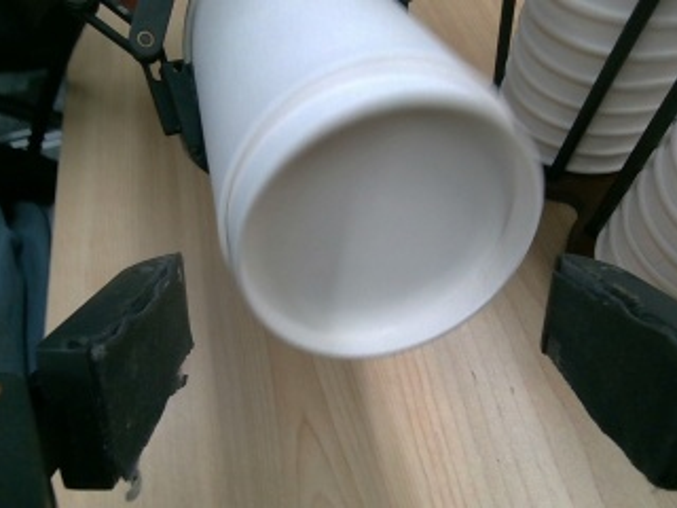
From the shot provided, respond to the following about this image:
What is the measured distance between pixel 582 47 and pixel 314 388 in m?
0.188

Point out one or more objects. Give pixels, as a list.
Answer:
- cup (379, 242)

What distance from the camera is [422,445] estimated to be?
19.8 centimetres

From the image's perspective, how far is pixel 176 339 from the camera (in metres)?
0.089

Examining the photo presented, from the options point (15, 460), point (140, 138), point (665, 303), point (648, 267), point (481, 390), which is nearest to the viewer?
point (15, 460)

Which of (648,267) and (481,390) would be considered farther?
(481,390)

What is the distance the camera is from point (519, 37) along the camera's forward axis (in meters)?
0.223

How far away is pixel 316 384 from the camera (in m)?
0.215

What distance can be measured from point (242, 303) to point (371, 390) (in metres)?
0.080

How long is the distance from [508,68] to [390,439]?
0.638 ft

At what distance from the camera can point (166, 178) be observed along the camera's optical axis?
0.939ft

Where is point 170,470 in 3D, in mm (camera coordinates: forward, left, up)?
(201, 75, -97)

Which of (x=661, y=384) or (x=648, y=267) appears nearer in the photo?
(x=661, y=384)

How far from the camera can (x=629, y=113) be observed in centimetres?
20.7

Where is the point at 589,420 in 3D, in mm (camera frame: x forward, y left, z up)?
(198, -107, -71)

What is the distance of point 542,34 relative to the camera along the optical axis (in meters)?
0.203

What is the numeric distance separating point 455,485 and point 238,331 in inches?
4.80

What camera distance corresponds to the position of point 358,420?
0.206 meters
